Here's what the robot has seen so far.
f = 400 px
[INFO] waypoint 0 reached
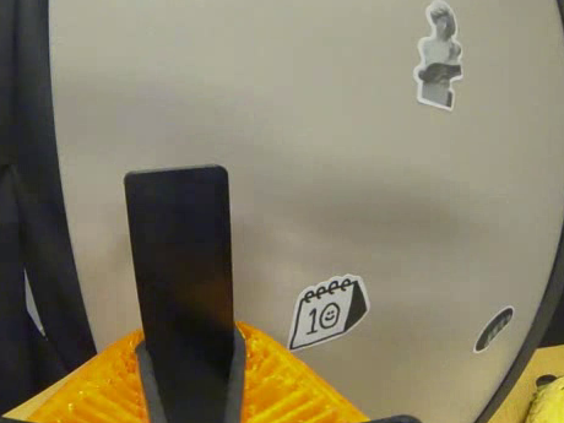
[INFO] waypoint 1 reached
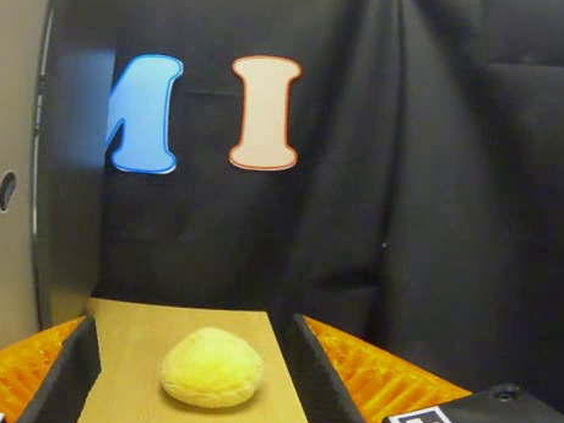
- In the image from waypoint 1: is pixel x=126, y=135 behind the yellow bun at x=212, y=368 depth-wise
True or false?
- true
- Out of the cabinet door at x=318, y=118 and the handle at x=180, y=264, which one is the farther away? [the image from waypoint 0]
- the cabinet door
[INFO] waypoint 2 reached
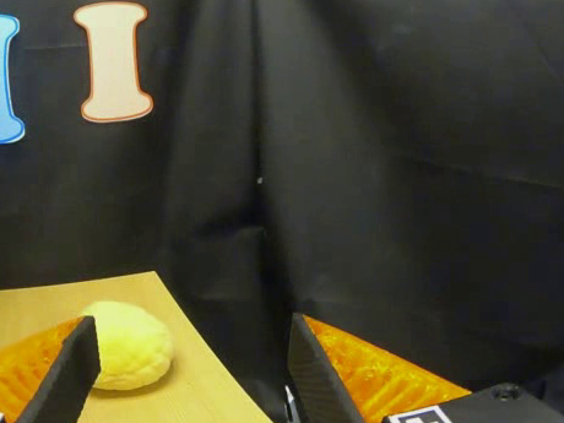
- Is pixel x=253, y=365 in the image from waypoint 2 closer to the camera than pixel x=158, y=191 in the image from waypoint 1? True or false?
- false
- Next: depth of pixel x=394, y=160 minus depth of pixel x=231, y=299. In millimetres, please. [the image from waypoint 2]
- around -321mm
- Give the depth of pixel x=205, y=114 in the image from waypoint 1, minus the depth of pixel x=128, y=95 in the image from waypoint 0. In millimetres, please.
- 741mm
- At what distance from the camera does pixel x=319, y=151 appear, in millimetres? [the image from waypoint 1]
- around 988mm
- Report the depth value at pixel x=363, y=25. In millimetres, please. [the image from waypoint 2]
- around 660mm
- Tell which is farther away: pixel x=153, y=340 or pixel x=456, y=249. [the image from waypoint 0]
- pixel x=456, y=249
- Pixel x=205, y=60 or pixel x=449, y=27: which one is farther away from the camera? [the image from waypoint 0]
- pixel x=449, y=27
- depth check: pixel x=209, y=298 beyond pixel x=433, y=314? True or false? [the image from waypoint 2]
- true
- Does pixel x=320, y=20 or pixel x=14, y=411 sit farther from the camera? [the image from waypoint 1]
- pixel x=320, y=20
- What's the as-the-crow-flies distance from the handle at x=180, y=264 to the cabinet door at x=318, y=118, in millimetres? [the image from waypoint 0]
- around 87mm
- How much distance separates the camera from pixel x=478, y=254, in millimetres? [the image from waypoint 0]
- around 224mm
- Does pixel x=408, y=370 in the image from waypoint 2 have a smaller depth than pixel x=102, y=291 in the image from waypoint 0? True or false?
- true
